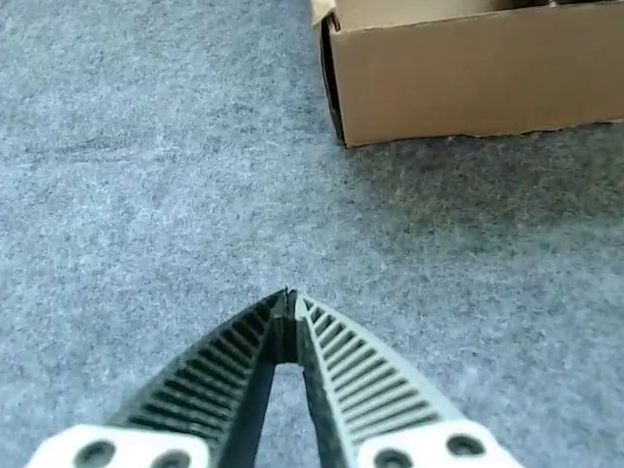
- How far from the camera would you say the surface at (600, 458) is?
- Roughly 12.7 cm.
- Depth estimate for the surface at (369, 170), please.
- It's 16.7 cm away.
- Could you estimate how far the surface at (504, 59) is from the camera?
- 12.8 cm.
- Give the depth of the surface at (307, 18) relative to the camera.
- Approximately 19.5 cm.
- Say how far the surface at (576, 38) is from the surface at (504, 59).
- ~1.8 cm
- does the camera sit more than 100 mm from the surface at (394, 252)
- yes
